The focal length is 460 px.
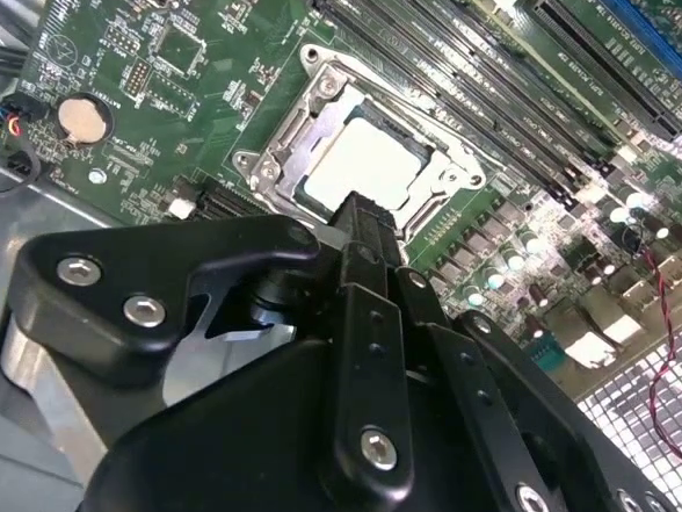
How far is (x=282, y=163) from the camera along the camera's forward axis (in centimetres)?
20.7

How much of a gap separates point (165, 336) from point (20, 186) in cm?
17.5

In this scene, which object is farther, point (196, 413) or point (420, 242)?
point (420, 242)

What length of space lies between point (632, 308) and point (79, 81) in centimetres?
28.6

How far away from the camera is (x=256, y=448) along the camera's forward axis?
6.3 cm

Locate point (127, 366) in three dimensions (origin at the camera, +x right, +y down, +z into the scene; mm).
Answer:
(-32, 16, 67)

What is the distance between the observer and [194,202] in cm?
20.7

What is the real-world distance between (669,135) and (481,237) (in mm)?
90

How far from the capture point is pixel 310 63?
0.620ft

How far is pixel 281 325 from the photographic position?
11.4cm

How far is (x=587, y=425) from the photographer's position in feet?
0.324

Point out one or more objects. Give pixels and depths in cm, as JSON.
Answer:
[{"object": "cpu", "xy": [368, 164], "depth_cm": 20.6}]

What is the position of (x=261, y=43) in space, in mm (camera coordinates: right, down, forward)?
(-33, -87, 185)

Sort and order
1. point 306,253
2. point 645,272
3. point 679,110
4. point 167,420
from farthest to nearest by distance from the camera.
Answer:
1. point 645,272
2. point 679,110
3. point 306,253
4. point 167,420

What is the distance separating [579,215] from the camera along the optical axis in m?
0.209

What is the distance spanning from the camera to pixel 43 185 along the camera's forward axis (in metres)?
0.213

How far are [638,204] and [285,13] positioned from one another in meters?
0.182

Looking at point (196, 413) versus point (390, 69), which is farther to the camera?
point (390, 69)
